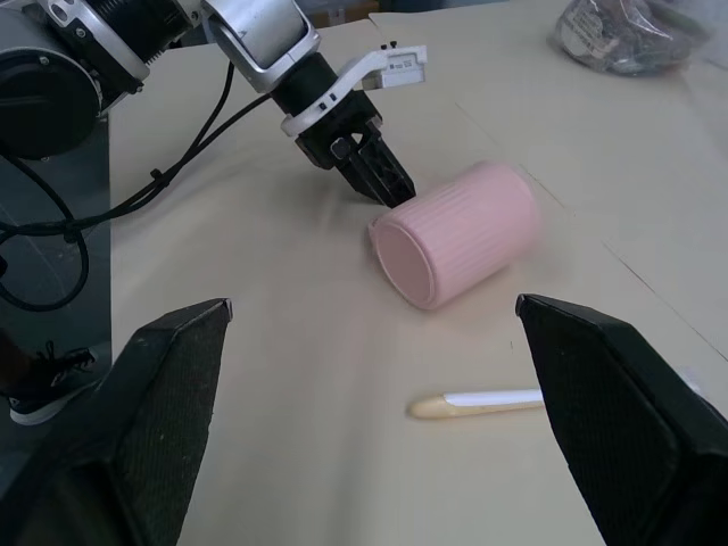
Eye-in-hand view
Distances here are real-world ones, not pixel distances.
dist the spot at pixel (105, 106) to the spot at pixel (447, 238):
23.9 centimetres
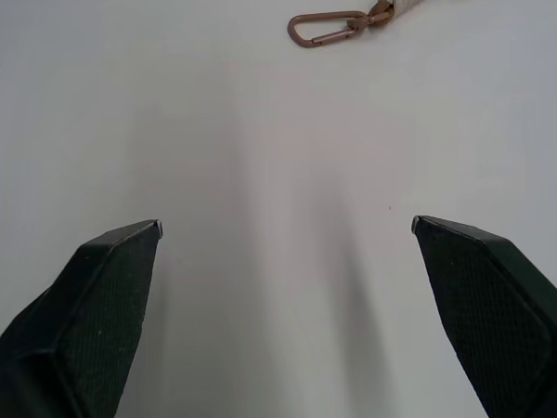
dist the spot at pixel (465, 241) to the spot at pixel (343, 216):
7.7 centimetres
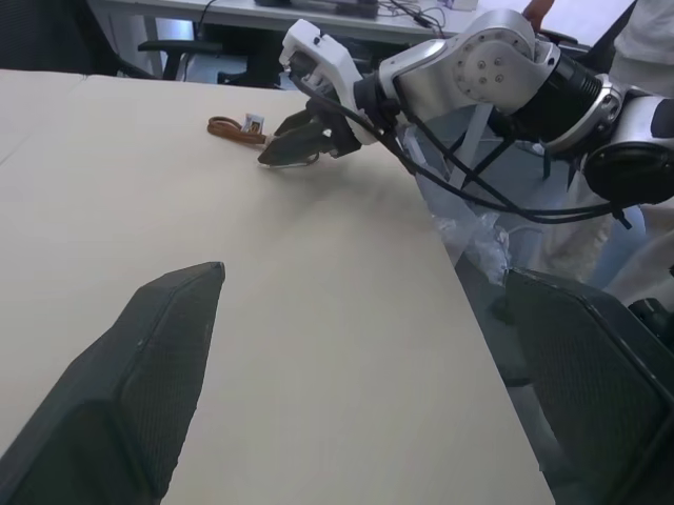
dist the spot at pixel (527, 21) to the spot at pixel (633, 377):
33.3 centimetres
